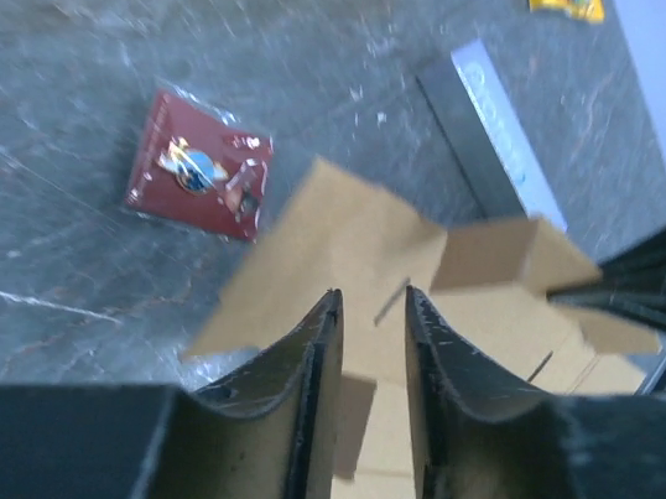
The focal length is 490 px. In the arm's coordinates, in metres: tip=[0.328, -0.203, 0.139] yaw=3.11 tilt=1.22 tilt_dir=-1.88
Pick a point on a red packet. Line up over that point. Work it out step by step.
Red packet: pixel (199, 171)
Where the gripper would land: (222, 328)
Offset right in the image ~ -0.021 m
Offset up in the image ~ 0.076 m
Image right, in the arm's axes = (cos(yaw), sin(yaw)) = (cos(3.11), sin(3.11)) = (-1.000, 0.032)
Image up, in the arm's axes = (-sin(yaw), cos(yaw)) = (-0.032, -1.000)
Move = offset right * image right + offset up * image up = -0.021 * (-1.000, 0.032) + 0.076 * (-0.032, -1.000) = (0.019, -0.077) m
New position = tip + move = (0.328, -0.203) + (0.019, -0.077) = (0.347, -0.280) m
Distance to move = sqrt(0.019**2 + (-0.077)**2) = 0.079 m
Lined up to begin with (within 0.02 m)? 0.079 >= 0.02, so no
